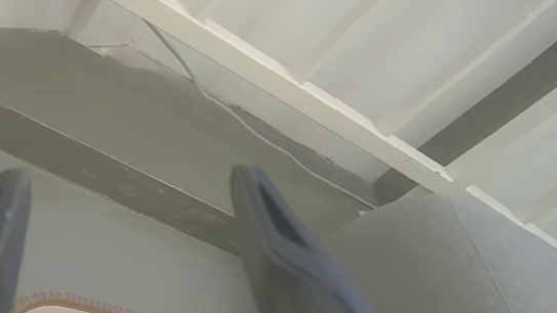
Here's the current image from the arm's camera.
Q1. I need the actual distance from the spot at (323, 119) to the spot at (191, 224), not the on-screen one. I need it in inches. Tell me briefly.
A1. Around 11.4 inches, point to point.

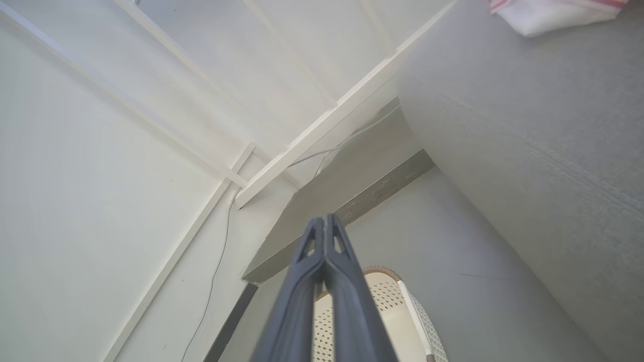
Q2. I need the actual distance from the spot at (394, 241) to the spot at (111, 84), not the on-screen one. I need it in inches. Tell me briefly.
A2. Around 35.0 inches, point to point.

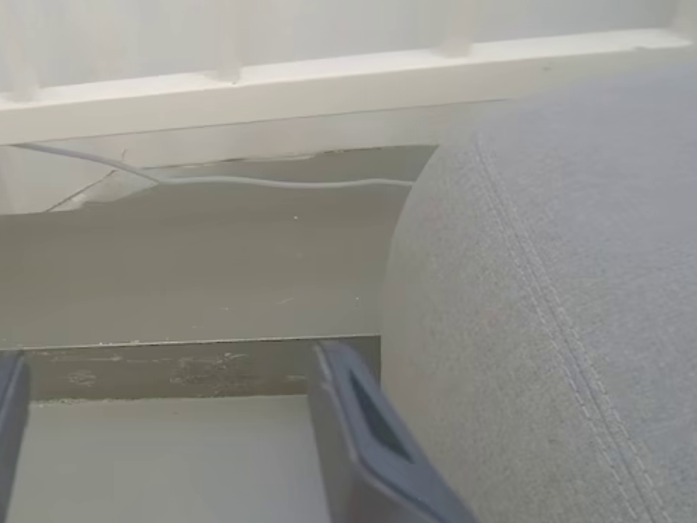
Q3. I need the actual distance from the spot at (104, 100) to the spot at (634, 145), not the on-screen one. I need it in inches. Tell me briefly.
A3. Around 18.3 inches, point to point.

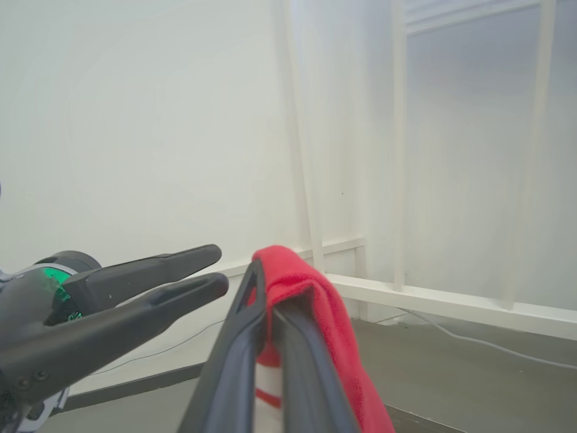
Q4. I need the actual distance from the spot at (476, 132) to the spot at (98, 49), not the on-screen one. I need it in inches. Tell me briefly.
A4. Around 34.4 inches, point to point.

